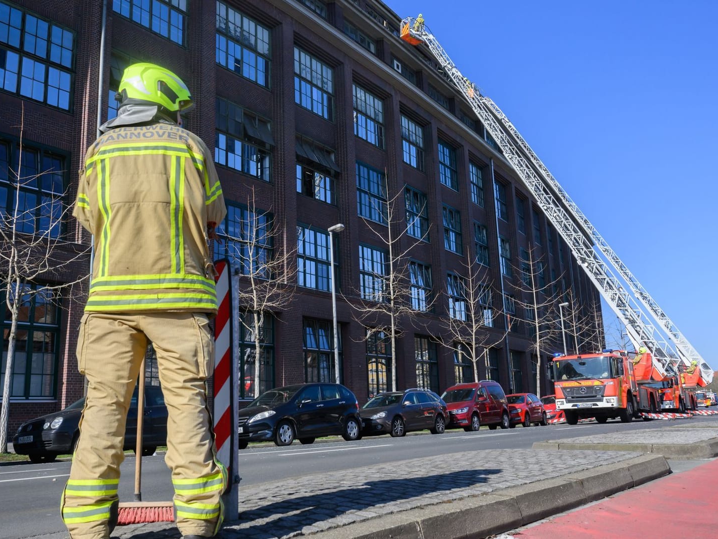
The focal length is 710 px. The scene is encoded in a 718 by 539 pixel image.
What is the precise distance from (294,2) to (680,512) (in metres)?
30.2

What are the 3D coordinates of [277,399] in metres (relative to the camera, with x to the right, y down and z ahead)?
(-2.19, 3.47, 18.91)

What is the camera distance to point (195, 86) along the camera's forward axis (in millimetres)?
26846

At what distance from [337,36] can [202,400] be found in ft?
111

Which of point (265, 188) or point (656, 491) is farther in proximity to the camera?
point (265, 188)

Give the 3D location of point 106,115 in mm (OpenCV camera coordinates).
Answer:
(-8223, -5035, 22859)

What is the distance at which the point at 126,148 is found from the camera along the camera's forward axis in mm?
3434

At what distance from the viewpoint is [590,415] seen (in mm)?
28084

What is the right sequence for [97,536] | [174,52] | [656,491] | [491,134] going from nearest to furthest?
[97,536] < [656,491] < [174,52] < [491,134]

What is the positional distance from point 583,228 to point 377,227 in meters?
23.8

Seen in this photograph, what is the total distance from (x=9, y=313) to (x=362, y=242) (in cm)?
1878

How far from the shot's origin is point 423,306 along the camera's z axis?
39.9m

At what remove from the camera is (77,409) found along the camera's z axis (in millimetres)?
13560

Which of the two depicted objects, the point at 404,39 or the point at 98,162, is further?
the point at 404,39

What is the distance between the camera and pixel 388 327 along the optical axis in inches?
1364

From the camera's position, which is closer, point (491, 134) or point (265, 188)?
point (265, 188)

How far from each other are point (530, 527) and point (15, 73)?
21140 mm

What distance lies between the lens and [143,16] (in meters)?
25.7

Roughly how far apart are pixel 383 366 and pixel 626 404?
12.4 m

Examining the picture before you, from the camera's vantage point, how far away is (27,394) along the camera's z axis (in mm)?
19805

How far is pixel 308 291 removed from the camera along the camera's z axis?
30633mm

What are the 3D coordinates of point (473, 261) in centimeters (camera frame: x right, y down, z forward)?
(749, -50, 4648)

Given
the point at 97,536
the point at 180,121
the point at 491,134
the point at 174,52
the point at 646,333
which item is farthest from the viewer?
the point at 491,134
